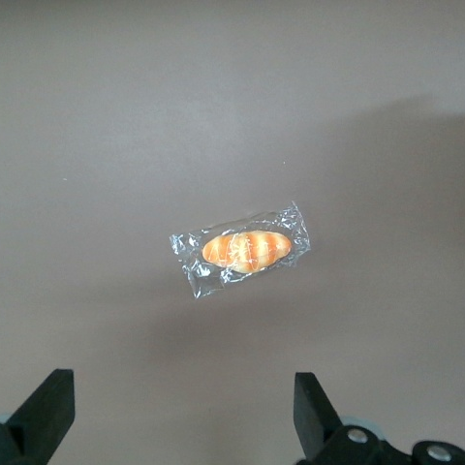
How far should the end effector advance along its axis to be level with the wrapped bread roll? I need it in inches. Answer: 15.5 inches more.
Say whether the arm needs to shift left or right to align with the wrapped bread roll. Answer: Confirmed: right.
